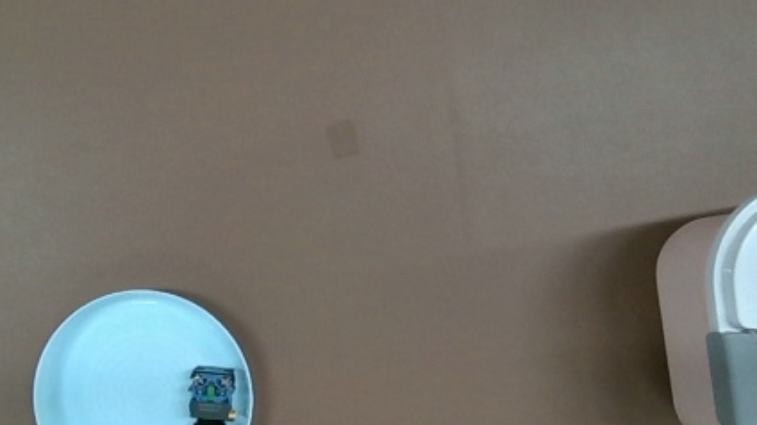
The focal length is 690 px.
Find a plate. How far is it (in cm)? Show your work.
Position in the image: (113, 370)
Endpoints: (34, 397), (252, 397)
Size in pixels = 252 - 34 = 218 px
Physical size ≈ 18.5 cm
Distance = focal length × physical size / size in pixels = 690 × 18.5 / 218 = 58.6 cm
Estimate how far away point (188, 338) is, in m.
0.59
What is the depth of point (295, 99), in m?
0.58
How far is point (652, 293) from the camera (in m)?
0.59
